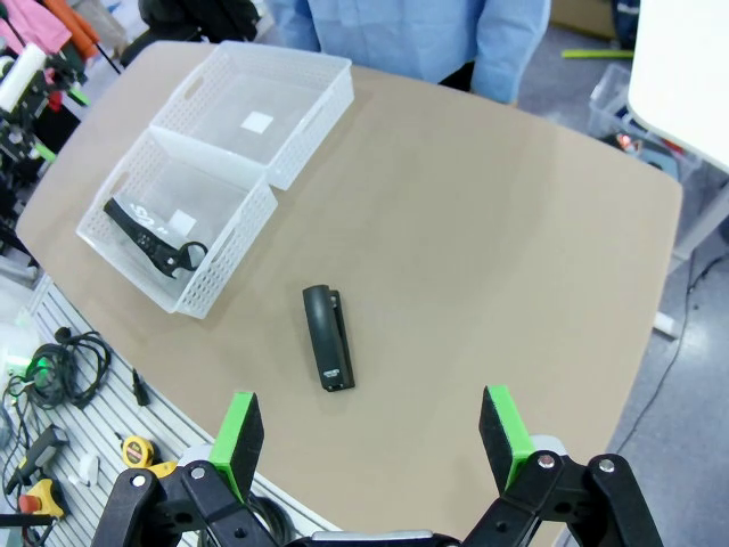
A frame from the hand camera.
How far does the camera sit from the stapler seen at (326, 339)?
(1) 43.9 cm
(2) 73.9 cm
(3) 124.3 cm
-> (1) 43.9 cm
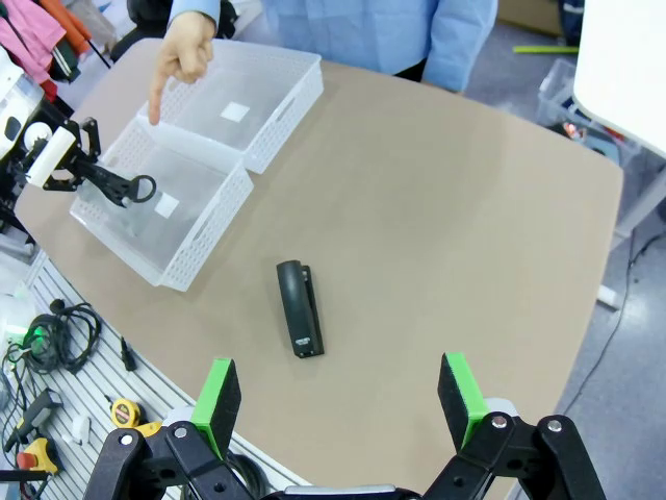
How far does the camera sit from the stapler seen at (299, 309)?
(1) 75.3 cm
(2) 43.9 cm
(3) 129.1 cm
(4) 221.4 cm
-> (2) 43.9 cm
